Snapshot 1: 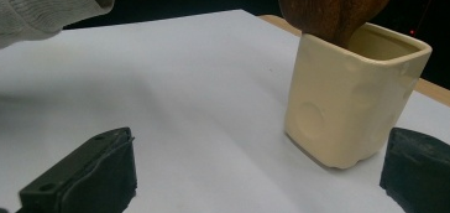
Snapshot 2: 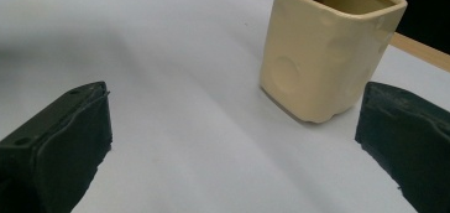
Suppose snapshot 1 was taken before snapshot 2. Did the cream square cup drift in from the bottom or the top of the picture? the bottom
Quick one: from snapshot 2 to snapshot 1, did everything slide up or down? down
